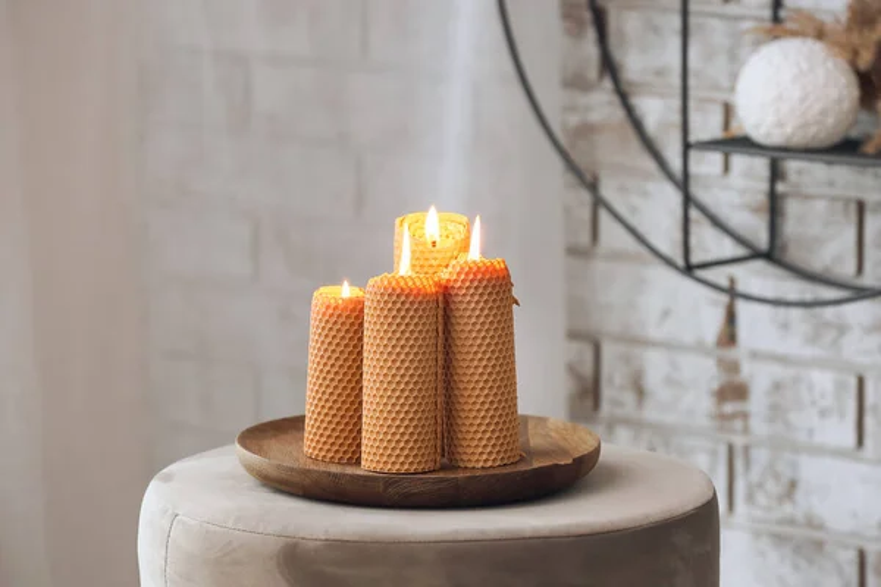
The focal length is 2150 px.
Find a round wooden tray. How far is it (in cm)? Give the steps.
Position in the image: (423, 489)
Edges: (247, 468), (593, 465)
Apparent size = √((593 − 247)² + (468 − 465)²) = 346 px
True size ≈ 23.8 cm
Depth = focal length × true size / apparent size = 2150 × 23.8 / 346 = 147.9 cm
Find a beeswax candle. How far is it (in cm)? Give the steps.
Position in the image: (479, 361)
Edges: (476, 220), (482, 467)
Apparent size = √((482 − 476)² + (467 − 220)²) = 247 px
True size ≈ 17.2 cm
Depth = focal length × true size / apparent size = 2150 × 17.2 / 247 = 149.7 cm
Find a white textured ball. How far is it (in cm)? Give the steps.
Position in the image: (796, 94)
Edges: (736, 88), (858, 103)
Apparent size = √((858 − 736)² + (103 − 88)²) = 123 px
True size ≈ 10.2 cm
Depth = focal length × true size / apparent size = 2150 × 10.2 / 123 = 178.3 cm
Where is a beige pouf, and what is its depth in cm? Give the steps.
Position in the image: (433, 546)
Edges: (138, 537), (715, 533)
Apparent size = √((715 − 138)² + (537 − 533)²) = 577 px
True size ≈ 38.3 cm
Depth = focal length × true size / apparent size = 2150 × 38.3 / 577 = 142.7 cm
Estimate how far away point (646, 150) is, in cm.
208.3
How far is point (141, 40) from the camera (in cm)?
227.6
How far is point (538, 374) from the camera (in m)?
2.159
